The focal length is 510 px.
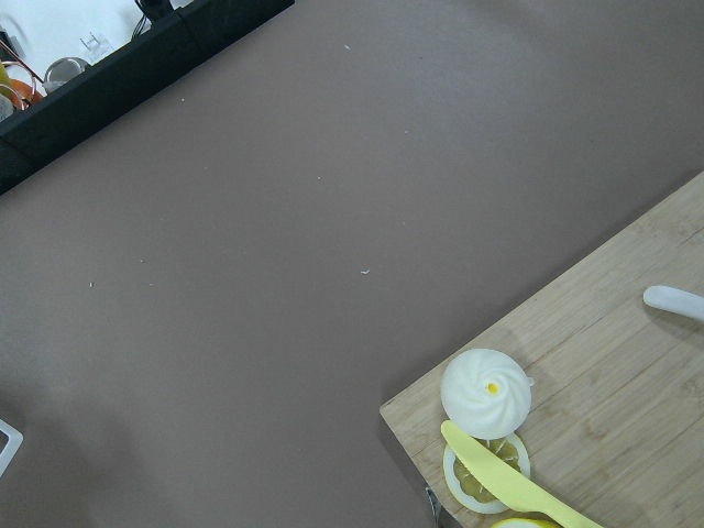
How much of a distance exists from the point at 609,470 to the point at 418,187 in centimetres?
25.1

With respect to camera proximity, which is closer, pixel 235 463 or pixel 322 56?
pixel 235 463

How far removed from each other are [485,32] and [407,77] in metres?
0.09

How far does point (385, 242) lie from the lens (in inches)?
16.53

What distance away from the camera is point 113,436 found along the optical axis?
39.4 cm

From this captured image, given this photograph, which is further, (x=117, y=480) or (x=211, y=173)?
(x=211, y=173)

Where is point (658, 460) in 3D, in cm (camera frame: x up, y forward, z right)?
(-13.0, 34.1, 20.5)

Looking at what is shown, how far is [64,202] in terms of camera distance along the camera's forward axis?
0.46 m

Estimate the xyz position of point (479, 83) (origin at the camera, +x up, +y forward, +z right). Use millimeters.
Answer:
(164, 456, 113)

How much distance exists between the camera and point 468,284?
0.40 meters

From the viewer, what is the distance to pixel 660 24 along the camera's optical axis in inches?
17.91

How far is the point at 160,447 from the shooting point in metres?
0.39

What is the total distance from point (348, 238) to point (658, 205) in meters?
0.24

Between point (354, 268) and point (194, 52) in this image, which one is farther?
point (194, 52)

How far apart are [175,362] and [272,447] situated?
0.10 meters

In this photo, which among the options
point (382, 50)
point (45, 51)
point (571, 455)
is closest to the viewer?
point (571, 455)

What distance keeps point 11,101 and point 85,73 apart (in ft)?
0.38

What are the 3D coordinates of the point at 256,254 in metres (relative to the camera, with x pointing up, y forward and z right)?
(0.010, 0.428, -0.080)

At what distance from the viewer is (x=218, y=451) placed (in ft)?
1.26

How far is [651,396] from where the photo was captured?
1.160 feet

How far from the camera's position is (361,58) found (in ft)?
1.56

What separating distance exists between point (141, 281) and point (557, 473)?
35.1 cm

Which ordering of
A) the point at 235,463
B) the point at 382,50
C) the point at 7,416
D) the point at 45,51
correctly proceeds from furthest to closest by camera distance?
1. the point at 45,51
2. the point at 382,50
3. the point at 7,416
4. the point at 235,463
